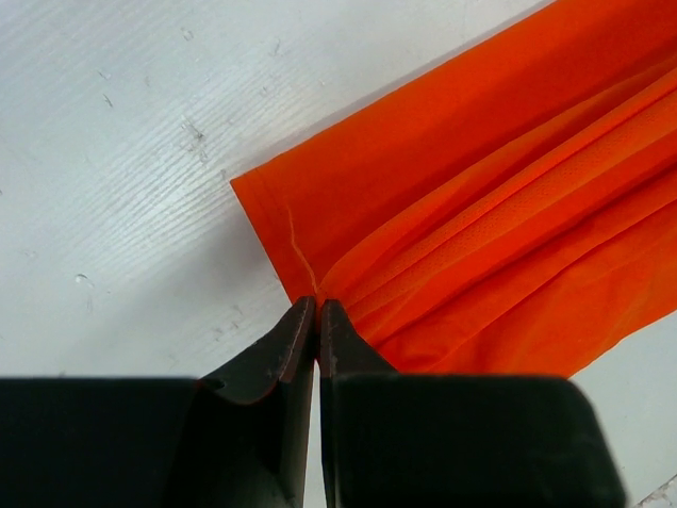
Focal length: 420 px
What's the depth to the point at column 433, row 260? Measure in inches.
8.8 in
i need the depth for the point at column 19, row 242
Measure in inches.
8.1 in
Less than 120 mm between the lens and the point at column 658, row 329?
no
